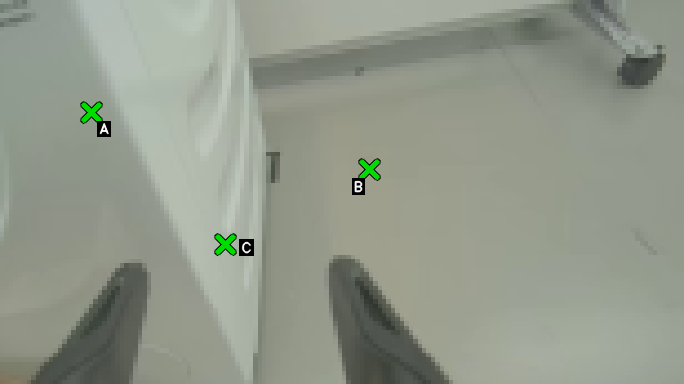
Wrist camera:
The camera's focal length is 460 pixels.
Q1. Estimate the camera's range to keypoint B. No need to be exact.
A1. 76 centimeters

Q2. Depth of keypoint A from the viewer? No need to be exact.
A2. 23 centimeters

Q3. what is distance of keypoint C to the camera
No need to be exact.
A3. 42 centimeters

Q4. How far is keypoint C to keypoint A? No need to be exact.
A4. 21 centimeters

